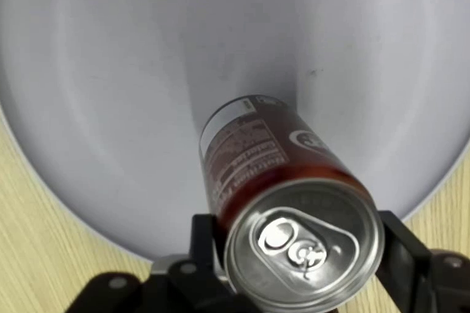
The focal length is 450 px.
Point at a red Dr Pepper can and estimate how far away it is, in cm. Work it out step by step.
Position in the image: (300, 229)
Endpoints: (221, 262), (335, 156)
Size in pixels = √((335 − 221)² + (262 − 156)²) = 156 px
Real size ≈ 5.2 cm
Distance = focal length × real size / size in pixels = 450 × 5.2 / 156 = 15.0 cm
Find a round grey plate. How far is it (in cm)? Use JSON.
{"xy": [123, 51], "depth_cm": 24.5}
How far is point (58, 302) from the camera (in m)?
0.330
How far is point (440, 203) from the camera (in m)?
0.273
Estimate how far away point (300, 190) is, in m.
0.139
